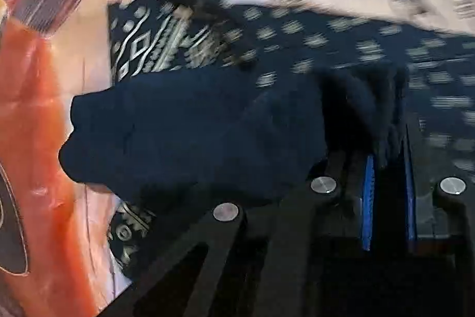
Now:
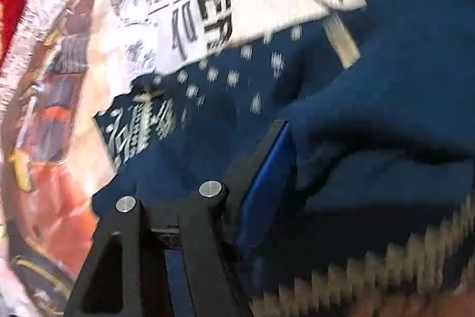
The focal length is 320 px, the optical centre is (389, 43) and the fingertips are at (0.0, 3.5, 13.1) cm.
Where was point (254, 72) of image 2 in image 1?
[340, 46]
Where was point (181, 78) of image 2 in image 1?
[250, 15]
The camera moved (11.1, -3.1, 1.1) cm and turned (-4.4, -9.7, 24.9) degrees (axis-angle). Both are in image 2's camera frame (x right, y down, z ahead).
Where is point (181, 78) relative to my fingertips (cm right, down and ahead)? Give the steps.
In image 1: (250, 15)
Lens distortion: too large to triangulate
Depth ≈ 23.4 cm
Right of the camera ≈ -18.2 cm
Down from the camera ≈ 3.0 cm
From the fingertips = (right, down, depth) - fingertips = (-18.2, 3.0, 23.4) - (0.0, 3.5, 13.1) = (-18.2, -0.5, 10.3) cm
Between the fingers? no
